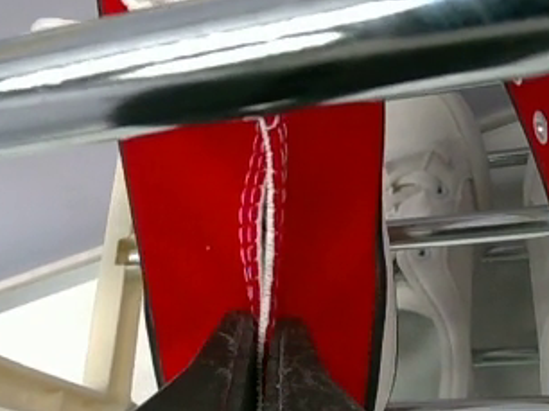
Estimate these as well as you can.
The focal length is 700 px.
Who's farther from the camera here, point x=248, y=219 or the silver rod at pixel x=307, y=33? Point x=248, y=219.
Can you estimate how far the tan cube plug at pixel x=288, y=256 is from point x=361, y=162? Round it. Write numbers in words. Not in this picture.
